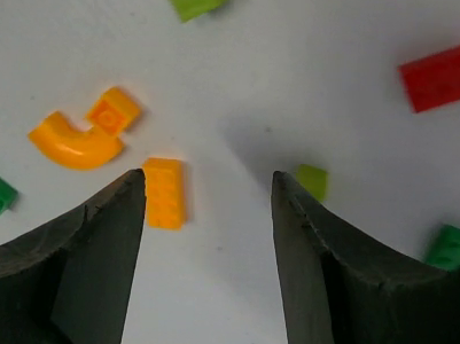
If the image centre were the origin and the x-axis pointed left, would the orange square brick located at (115, 110)'s x value be positive or negative?
positive
Reading the photo as a north-up map, which of the orange square brick located at (115, 110) or the yellow brick located at (163, 173) would you reach first when walking in from its northern edge?
the orange square brick
